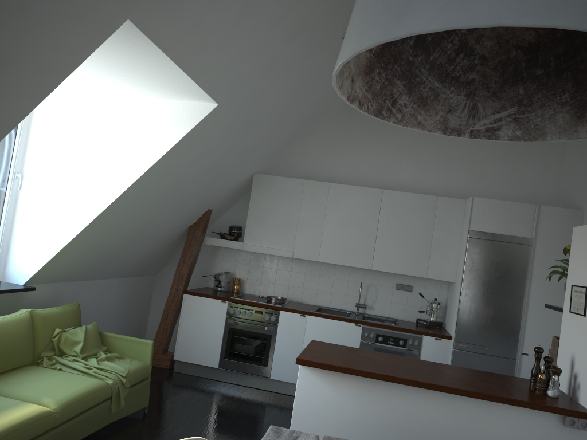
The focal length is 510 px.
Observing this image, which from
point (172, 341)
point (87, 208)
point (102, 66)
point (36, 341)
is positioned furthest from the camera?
point (172, 341)

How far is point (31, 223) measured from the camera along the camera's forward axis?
13.6 ft

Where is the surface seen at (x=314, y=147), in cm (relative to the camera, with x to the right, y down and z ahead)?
(26, -90, 632)

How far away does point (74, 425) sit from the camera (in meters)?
3.26

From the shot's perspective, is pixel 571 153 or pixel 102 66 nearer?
pixel 102 66

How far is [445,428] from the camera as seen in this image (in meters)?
2.96

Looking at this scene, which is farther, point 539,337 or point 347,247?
point 347,247

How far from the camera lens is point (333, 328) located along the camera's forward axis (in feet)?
17.6

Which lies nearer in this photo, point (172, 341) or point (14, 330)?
point (14, 330)

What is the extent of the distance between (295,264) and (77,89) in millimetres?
3206

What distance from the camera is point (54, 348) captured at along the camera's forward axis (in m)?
3.96

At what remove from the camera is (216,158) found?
4810 mm

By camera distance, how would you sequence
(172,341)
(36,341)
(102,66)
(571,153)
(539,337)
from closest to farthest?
1. (102,66)
2. (36,341)
3. (539,337)
4. (571,153)
5. (172,341)

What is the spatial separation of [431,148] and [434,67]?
488 centimetres

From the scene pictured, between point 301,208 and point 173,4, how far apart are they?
337 centimetres

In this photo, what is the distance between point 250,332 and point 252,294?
84 cm

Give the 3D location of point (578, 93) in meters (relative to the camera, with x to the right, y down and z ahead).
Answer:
(0.71, -0.31, 1.26)

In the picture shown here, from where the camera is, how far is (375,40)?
0.88 metres

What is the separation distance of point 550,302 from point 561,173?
1635 mm

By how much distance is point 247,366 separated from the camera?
5497 millimetres

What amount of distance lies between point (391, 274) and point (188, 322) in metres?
2.41

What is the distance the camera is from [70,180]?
4.11 m

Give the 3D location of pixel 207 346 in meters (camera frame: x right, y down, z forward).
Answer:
(-0.94, 1.39, 5.58)
